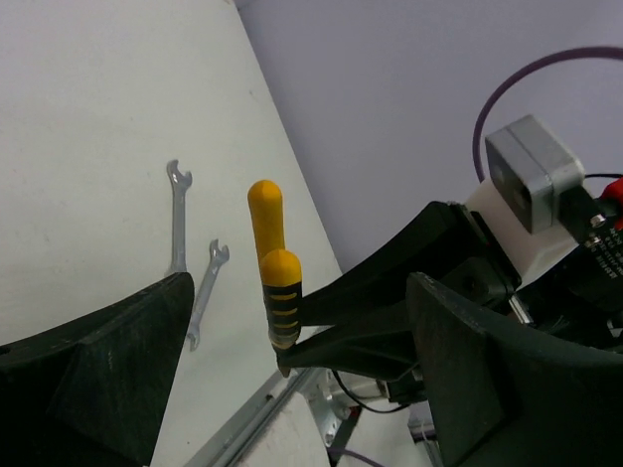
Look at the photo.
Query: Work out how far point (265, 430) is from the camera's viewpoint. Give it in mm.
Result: roughly 414 millimeters
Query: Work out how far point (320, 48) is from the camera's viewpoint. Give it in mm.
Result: roughly 849 millimeters
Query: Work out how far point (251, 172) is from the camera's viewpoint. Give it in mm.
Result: roughly 599 millimeters
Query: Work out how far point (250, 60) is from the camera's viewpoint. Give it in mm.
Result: roughly 769 millimeters
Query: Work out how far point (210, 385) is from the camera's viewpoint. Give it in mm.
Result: roughly 373 millimeters
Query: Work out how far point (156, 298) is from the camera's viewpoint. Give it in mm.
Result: roughly 116 millimeters
